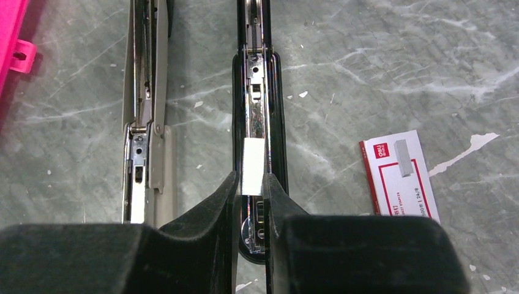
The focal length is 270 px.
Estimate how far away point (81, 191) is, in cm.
20.6
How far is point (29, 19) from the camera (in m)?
0.23
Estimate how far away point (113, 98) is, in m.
0.21
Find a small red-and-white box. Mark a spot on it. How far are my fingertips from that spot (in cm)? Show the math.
Where the fingertips would meet: pixel (254, 179), depth ≈ 14.9 cm
Small red-and-white box: pixel (403, 196), depth ≈ 18.4 cm
Ahead = object depth − fingertip depth = 18.4 − 14.9 = 3.5 cm
Right of the fingertips ≈ 10.2 cm
Down from the fingertips ≈ 1.6 cm
Distance = √(ahead² + right² + down²) = √(3.5² + 10.2² + 1.6²) = 10.9 cm
